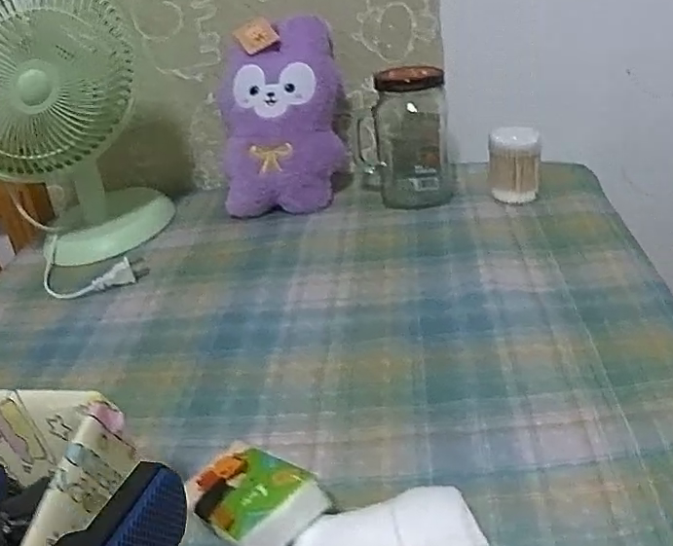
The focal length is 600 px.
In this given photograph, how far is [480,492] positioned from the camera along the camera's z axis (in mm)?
306

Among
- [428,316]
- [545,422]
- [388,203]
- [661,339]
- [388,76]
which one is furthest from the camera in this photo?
[388,203]

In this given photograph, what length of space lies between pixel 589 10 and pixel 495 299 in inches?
15.80

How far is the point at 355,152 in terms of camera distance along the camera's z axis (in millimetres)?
729

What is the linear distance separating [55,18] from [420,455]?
0.498 meters

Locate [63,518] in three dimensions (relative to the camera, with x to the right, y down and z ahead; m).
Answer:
(-0.116, 0.098, 0.215)

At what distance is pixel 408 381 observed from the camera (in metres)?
0.397

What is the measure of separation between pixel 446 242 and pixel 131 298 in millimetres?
305

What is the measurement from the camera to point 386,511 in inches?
10.83

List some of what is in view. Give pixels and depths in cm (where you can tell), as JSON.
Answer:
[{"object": "cotton swab tub", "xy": [515, 164], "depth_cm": 59.6}, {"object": "yellow cartoon-print fabric bin", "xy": [86, 474], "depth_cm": 24.0}, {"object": "glass jar", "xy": [415, 138]}, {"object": "purple plush toy", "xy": [280, 129], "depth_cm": 62.6}, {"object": "table", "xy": [436, 329], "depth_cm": 44.4}, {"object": "green fan", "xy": [41, 94], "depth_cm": 50.6}]

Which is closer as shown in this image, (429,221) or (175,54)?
(429,221)

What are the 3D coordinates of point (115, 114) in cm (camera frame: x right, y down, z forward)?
(-23.0, -16.1, 57.2)

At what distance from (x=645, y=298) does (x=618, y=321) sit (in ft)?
0.145

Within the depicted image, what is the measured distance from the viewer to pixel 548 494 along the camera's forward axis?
295 mm

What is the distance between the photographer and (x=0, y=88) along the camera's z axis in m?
0.498

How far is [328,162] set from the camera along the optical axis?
651mm

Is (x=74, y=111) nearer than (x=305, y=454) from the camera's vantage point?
No

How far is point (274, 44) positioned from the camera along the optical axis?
638 mm
